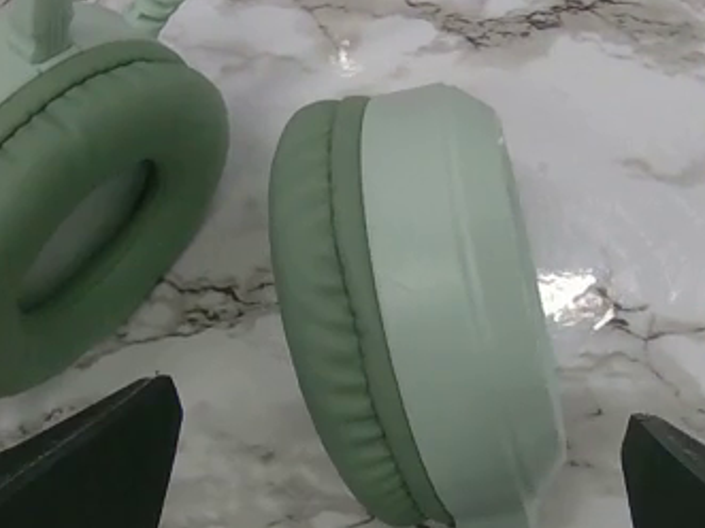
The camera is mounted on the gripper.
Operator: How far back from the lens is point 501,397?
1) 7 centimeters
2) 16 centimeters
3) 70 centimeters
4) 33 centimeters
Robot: 2) 16 centimeters
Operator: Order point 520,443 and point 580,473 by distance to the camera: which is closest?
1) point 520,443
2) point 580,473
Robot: 1) point 520,443
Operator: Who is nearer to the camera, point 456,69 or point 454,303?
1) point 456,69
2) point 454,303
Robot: 2) point 454,303
